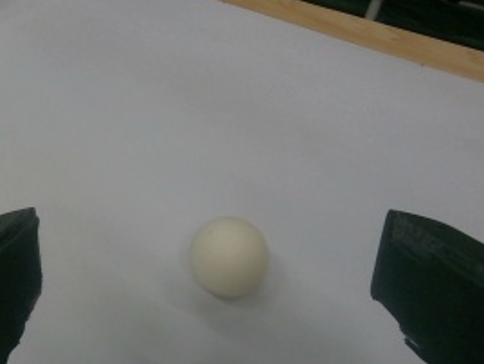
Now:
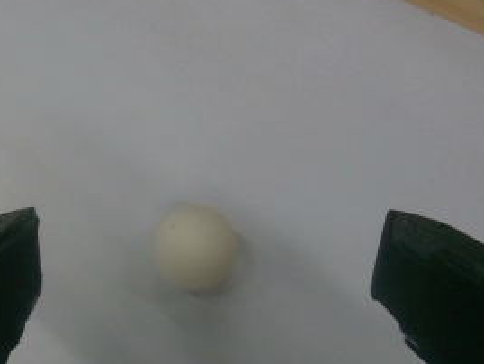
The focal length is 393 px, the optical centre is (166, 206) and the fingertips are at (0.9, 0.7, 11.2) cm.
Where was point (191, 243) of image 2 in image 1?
[226, 247]
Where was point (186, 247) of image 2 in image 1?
[221, 252]
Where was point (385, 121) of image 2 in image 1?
[394, 151]
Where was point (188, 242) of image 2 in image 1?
[223, 246]
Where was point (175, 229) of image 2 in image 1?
[211, 235]
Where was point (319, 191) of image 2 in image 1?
[340, 210]
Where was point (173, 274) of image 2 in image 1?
[208, 279]
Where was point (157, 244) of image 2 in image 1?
[194, 251]
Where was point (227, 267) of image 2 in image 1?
[259, 276]
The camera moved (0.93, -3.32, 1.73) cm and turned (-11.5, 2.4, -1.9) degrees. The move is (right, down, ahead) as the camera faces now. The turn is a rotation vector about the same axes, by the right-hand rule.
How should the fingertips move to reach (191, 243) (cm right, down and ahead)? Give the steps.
Match in image 1: (226, 247)
Lens distortion: small
Without the rotation = (226, 247) rotated by (11.5, -2.4, 1.9) degrees = (209, 170)
Shift in y = 170 - 243 = -73 px
Pixels from centre = 170 - 206 = -36 px
Depth = (focal length · move down - pixels from centre · move ahead) / shift = (393 · (-3.32) - (-36) · 1.73) / (-73) = (-1304.76 - (-62.28)) / (-73) = -1242.48 / (-73) = 17.0 cm
Right of the camera = (x - centre x) · depth / focal length = (191 - 166) · 17.0 / 393 = 1.1 cm
Down from the camera = (y - centre y) · depth / focal length = (243 - 206) · 17.0 / 393 = 1.6 cm
Offset = (right, down, depth) - fingertips = (1.1, 1.6, 17.0) - (0.9, 0.7, 11.2) = (0.2, 0.9, 5.8) cm
Would closing now pinch that exact spot? no
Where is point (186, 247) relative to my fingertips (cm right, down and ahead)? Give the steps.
Match in image 1: (221, 252)
Lens distortion: small
Without the rotation = (221, 252) rotated by (11.5, -2.4, 1.9) degrees = (204, 174)
Shift in y = 174 - 247 = -73 px
Pixels from centre = 174 - 206 = -32 px
Depth = (focal length · move down - pixels from centre · move ahead) / shift = (393 · (-3.32) - (-32) · 1.73) / (-73) = (-1304.76 - (-55.36)) / (-73) = -1249.4 / (-73) = 17.1 cm
Right of the camera = (x - centre x) · depth / focal length = (186 - 166) · 17.1 / 393 = 0.9 cm
Down from the camera = (y - centre y) · depth / focal length = (247 - 206) · 17.1 / 393 = 1.8 cm
Offset = (right, down, depth) - fingertips = (0.9, 1.8, 17.1) - (0.9, 0.7, 11.2) = (0.0, 1.1, 5.9) cm
Would closing now pinch that exact spot? no
